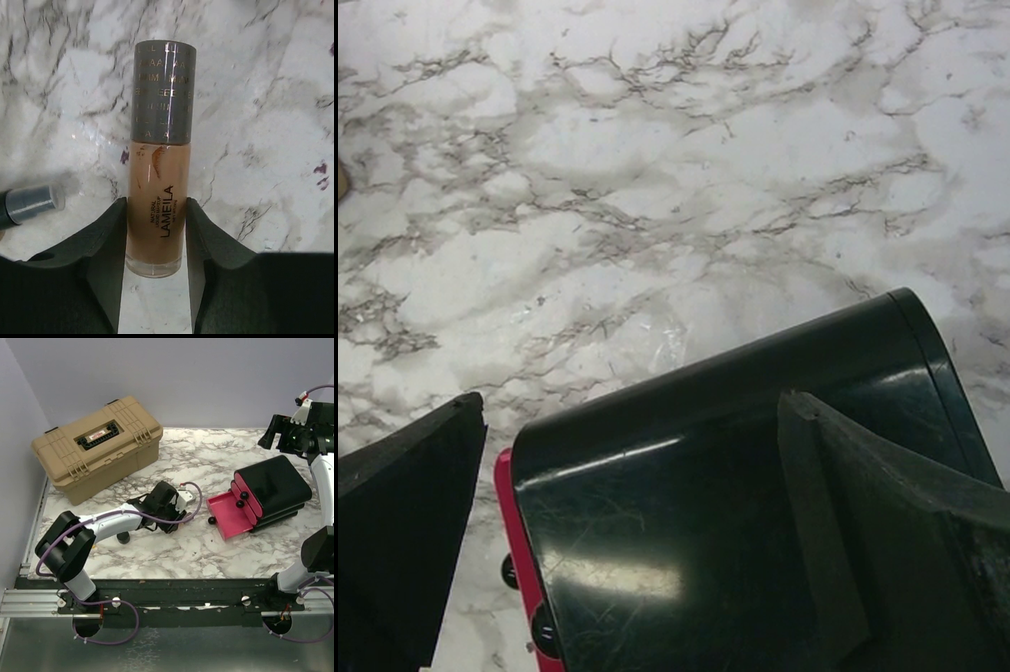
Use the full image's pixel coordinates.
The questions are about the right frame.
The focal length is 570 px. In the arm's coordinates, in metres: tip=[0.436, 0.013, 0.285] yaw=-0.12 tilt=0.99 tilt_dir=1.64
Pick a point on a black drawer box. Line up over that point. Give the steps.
Black drawer box: pixel (737, 471)
Spot straight below the gripper: (705, 397)
Gap right in the image ~ 0.014 m
Gap up in the image ~ -0.029 m
Image right, in the arm's axes = (cos(yaw), sin(yaw)) = (cos(-0.12), sin(-0.12)) = (0.993, -0.120)
Image up, in the arm's axes = (-sin(yaw), cos(yaw)) = (0.120, 0.993)
Move = gap right * image right + gap up * image up = 0.014 * (0.993, -0.120) + (-0.029) * (0.120, 0.993) = (0.010, -0.030) m
Target = tip + move = (0.436, 0.013) + (0.010, -0.030) = (0.446, -0.017) m
Length of the move = sqrt(0.010**2 + (-0.030)**2) = 0.032 m
Lined up to begin with (within 0.02 m)? 0.032 >= 0.02, so no
